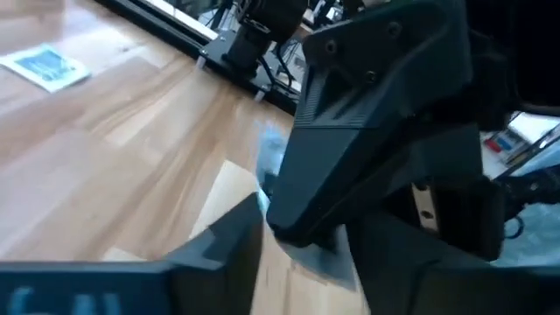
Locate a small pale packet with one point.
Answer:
(268, 150)

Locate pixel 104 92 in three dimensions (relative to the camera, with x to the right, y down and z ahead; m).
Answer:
(-0.185, -0.071, 0.292)

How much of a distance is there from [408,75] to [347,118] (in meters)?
0.022

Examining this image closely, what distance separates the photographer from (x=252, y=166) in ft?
1.095

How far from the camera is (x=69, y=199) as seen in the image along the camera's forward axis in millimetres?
195

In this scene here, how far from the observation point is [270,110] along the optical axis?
18.64 inches

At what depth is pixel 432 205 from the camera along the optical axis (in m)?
0.136

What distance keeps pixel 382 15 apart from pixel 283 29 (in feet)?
1.192

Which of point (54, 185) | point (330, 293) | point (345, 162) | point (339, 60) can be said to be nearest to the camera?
point (345, 162)

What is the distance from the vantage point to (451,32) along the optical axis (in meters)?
0.082

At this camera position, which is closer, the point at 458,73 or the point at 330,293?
the point at 458,73

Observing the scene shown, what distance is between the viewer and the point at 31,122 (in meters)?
0.222

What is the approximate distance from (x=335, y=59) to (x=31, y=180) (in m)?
0.214

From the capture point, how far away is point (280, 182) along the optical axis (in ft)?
0.283

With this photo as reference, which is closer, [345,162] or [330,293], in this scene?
[345,162]

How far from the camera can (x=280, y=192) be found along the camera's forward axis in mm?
84

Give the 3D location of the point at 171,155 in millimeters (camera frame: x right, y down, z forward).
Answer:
(-108, -5, 277)

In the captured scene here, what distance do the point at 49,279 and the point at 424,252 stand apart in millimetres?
67
